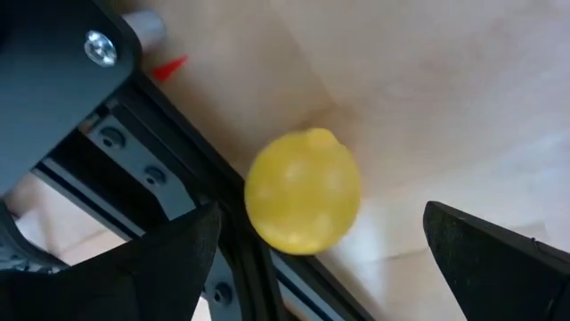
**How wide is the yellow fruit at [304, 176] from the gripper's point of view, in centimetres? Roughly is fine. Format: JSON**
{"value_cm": 4}

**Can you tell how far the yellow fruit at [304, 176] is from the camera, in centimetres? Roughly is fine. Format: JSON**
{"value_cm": 9}

